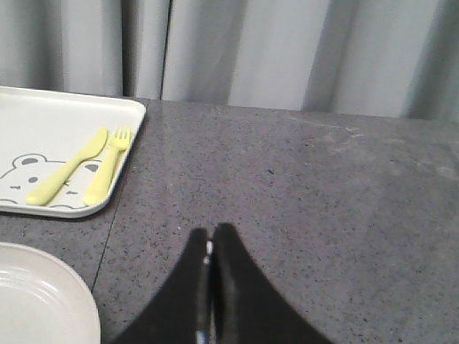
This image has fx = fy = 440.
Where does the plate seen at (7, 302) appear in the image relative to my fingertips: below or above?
below

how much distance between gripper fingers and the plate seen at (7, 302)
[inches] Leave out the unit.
10.9

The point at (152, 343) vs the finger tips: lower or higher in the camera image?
lower

